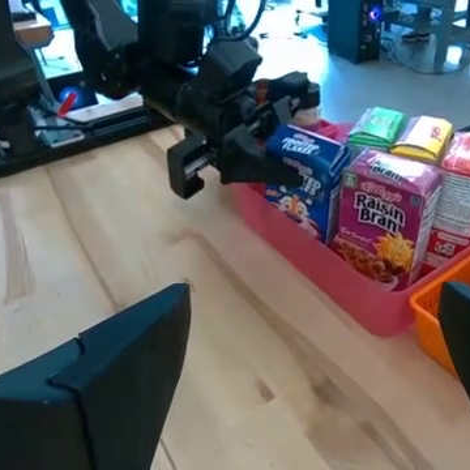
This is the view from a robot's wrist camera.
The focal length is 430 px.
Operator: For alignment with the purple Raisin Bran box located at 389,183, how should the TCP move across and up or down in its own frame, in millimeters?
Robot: Right by 72 millimeters, down by 26 millimeters.
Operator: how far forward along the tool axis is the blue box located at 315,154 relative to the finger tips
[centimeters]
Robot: 27.3 centimeters.
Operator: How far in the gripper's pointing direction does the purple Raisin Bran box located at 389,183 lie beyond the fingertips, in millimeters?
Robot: 232 millimeters.
